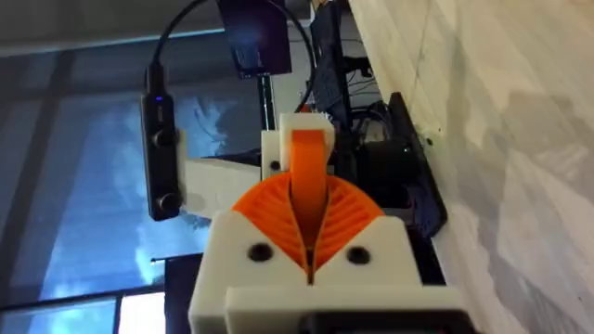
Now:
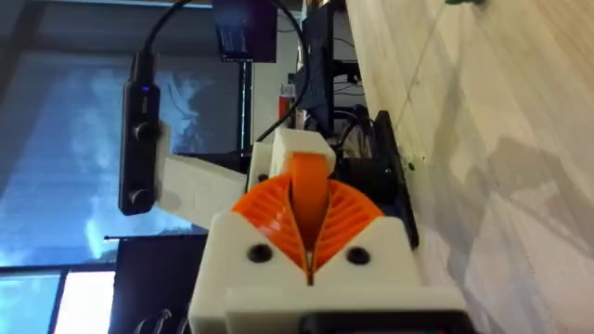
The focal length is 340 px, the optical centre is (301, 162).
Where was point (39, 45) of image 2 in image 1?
[74, 90]
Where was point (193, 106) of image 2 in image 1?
[221, 128]
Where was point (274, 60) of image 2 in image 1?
[290, 70]
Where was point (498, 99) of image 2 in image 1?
[502, 53]
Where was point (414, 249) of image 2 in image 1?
[442, 226]
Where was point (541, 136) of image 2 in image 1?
[548, 80]
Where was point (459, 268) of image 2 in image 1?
[490, 237]
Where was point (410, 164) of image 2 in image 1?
[428, 140]
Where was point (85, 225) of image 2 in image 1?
[134, 252]
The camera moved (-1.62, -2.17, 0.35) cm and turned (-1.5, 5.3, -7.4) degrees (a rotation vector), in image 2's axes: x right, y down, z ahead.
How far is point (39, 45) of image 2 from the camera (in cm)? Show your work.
In image 1: (74, 90)
Lens distortion: small
Without the rotation = (74, 90) rotated by (1.5, -5.3, 7.4) degrees = (37, 42)
Parallax in y = 42 - 45 = -3 px, too small to triangulate
Depth ~ 294.3 cm
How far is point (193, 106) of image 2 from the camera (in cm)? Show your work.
In image 1: (221, 128)
Lens distortion: small
Without the rotation = (221, 128) rotated by (1.5, -5.3, 7.4) degrees = (193, 106)
Parallax in x = 193 - 193 = 0 px, too small to triangulate
Depth ~ 294.9 cm
